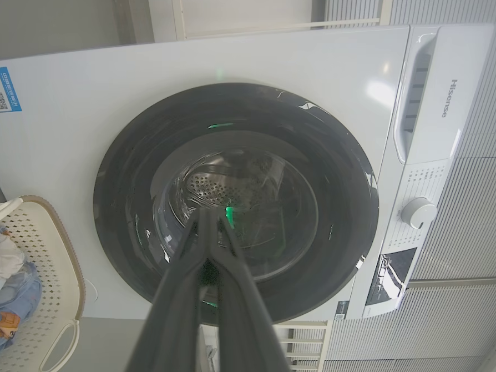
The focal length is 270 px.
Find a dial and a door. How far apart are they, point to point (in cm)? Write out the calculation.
Dial: pixel (418, 212), depth ≈ 47.8 cm
Door: pixel (121, 205), depth ≈ 45.4 cm
Gap across the image ≈ 51.5 cm
Depth gap = 47.8 - 45.4 = 2.4 cm
Distance = √(gap across the image² + depth gap²) = √(51.5² + 2.4²) = 51.6 cm
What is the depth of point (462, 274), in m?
1.68
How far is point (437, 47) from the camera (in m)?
0.37
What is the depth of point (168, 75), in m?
0.39
